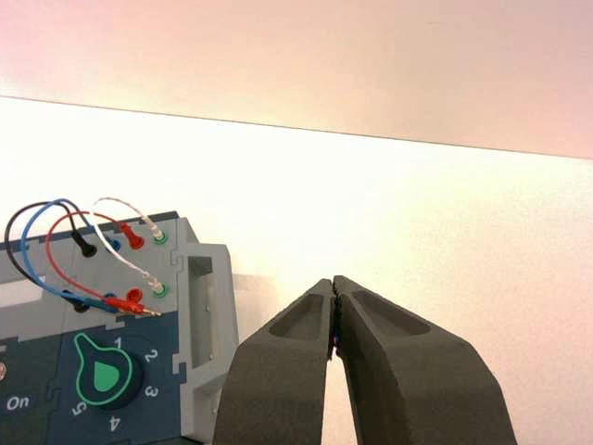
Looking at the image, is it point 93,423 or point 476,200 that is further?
point 476,200

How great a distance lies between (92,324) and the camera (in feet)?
1.120

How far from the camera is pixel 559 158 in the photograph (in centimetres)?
52.1

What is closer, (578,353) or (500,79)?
(578,353)

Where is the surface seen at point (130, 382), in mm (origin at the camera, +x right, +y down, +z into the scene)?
(-123, 119, 294)

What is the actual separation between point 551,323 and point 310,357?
42.4cm

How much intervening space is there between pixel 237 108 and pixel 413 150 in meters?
0.258

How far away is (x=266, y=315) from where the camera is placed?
427 millimetres

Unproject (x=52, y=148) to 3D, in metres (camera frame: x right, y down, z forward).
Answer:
(-0.361, -0.109, 0.590)

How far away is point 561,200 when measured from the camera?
48.4cm

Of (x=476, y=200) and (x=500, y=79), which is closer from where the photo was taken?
(x=500, y=79)

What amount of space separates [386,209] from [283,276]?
156 mm

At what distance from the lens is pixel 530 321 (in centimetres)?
40.4

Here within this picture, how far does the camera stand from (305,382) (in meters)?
0.072

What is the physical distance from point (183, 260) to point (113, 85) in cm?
36.2

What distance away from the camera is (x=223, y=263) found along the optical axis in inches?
14.46

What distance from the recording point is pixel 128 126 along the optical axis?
0.606 m
